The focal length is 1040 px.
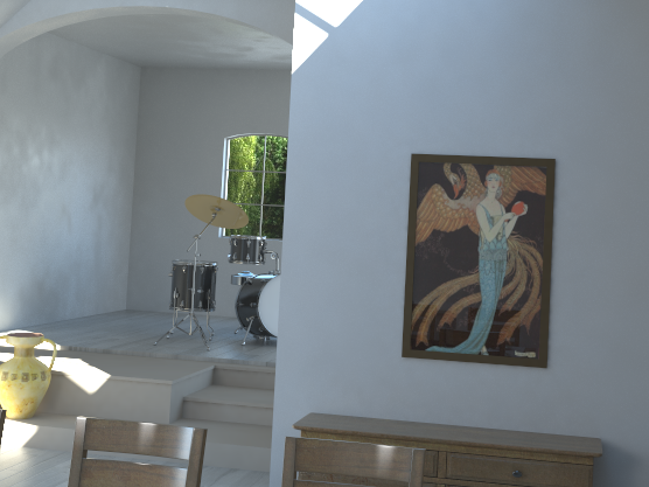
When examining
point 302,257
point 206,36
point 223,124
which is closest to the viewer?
point 302,257

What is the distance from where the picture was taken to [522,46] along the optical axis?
5199 mm

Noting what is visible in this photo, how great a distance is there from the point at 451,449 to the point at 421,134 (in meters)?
1.58

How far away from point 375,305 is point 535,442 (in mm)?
1054

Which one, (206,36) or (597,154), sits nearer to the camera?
(597,154)

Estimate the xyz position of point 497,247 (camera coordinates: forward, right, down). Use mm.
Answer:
(5238, 881, 17)

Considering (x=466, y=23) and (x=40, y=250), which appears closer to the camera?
(x=466, y=23)

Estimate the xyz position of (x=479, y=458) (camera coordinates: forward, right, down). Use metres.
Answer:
(4.95, 0.73, 1.01)

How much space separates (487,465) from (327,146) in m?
1.80

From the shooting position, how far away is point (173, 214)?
41.1 ft

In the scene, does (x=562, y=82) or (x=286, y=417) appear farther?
(x=286, y=417)

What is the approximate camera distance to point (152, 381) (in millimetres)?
7825

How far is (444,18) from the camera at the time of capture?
5.29 metres

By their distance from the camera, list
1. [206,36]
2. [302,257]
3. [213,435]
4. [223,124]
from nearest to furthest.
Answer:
[302,257] < [213,435] < [206,36] < [223,124]

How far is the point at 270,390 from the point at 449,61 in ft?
13.1

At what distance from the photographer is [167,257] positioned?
12547mm

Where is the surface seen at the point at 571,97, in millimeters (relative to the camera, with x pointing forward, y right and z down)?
(5144, 1247, -736)

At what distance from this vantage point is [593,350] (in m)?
5.14

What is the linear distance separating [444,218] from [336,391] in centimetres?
106

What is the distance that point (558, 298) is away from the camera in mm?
5174

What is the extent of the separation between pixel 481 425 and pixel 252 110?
25.0 feet

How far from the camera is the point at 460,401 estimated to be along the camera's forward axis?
17.4 feet

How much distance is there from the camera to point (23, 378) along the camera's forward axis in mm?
7632
